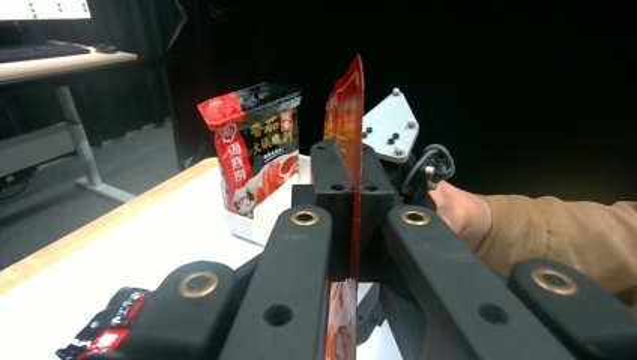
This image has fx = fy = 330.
please estimate depth for the point at [600, 332]
Answer:
As far as I can tell, the point at [600, 332] is 1.8 in from the camera.
nearer the camera? the point at [44, 57] or the point at [577, 93]
Answer:
The nearer to the camera, of the point at [44, 57] and the point at [577, 93], is the point at [577, 93].
Quick one: depth of the point at [424, 60]?
Answer:
The scene depth at the point at [424, 60] is 32.3 in.
